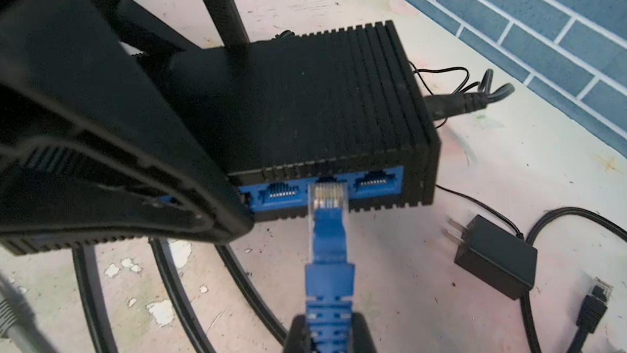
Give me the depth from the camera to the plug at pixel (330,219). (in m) Approximately 0.099 metres.
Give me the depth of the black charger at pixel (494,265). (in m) Approximately 0.247 metres.
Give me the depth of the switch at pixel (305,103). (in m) Approximately 0.110 metres.
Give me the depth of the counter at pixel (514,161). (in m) Approximately 0.362 metres.
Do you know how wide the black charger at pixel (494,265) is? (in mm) Approximately 40 millimetres.
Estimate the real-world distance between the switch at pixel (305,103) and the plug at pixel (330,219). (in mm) Approximately 35 millimetres.
